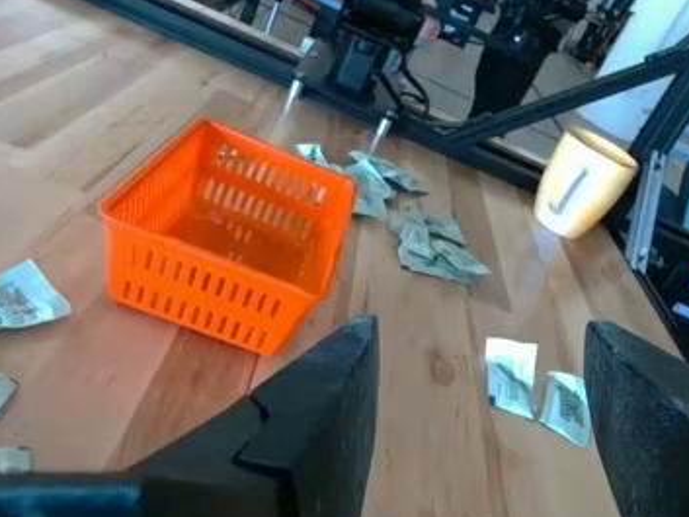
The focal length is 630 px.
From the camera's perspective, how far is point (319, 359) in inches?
3.52

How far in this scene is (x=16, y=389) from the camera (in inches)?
11.18

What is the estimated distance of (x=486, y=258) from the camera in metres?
0.555

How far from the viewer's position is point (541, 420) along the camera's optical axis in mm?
389

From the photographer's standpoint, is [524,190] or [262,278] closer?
[262,278]

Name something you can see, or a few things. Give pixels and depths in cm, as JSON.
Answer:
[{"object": "bin", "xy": [229, 233], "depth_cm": 43.6}]

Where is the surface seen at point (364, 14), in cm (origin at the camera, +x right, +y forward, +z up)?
(2.2, 68.0, 26.4)

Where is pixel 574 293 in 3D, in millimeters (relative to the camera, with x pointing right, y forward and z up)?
(214, 566, -33)

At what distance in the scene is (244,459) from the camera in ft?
0.205

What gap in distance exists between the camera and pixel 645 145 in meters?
0.697

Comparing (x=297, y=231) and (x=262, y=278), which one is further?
(x=297, y=231)

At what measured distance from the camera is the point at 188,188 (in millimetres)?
435

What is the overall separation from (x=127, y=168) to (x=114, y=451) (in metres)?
0.239

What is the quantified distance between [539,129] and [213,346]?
0.547 m

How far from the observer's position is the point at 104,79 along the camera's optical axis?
0.564 m

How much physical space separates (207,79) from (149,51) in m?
0.061

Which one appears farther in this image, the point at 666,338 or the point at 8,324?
the point at 666,338

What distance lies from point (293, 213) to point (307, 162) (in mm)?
37
